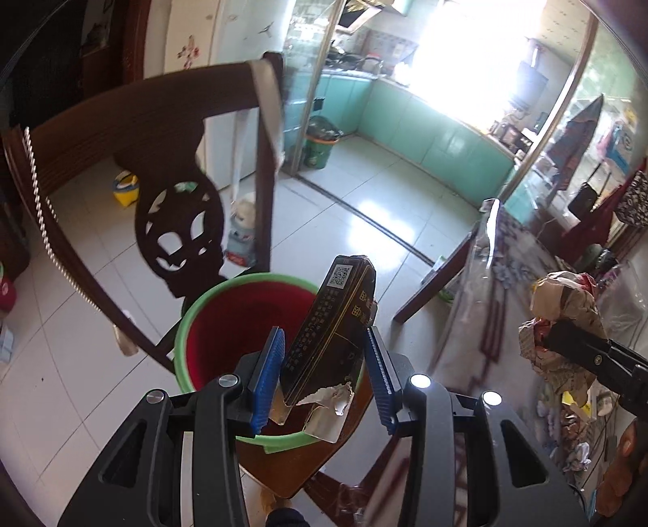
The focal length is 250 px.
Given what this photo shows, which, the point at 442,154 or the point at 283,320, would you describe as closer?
the point at 283,320

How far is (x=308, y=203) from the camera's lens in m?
1.557

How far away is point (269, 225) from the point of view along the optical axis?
0.505 metres

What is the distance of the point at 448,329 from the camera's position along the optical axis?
345mm

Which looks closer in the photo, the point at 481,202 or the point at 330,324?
the point at 330,324

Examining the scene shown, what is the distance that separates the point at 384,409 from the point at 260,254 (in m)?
0.521

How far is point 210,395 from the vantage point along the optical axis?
67 mm

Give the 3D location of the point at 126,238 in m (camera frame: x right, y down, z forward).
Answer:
(-1.102, -0.194, 1.058)

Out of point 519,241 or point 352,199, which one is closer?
point 519,241

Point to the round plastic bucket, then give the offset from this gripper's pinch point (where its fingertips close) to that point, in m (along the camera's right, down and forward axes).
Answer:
[211,324], offset (-0.173, 0.044, 0.217)

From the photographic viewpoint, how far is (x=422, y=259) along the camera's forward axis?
4.951 ft

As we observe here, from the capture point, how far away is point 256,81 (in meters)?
0.285

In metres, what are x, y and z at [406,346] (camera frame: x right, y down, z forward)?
(0.389, 0.350, 1.103)

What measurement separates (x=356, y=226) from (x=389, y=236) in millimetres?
222

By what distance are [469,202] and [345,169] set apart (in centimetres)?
145.8

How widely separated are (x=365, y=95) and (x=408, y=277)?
2.045 metres

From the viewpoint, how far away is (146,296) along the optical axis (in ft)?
3.031

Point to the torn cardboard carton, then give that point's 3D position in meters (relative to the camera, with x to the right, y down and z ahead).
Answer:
(328,324), at (0.002, 0.022, 0.105)

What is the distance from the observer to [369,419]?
861 millimetres
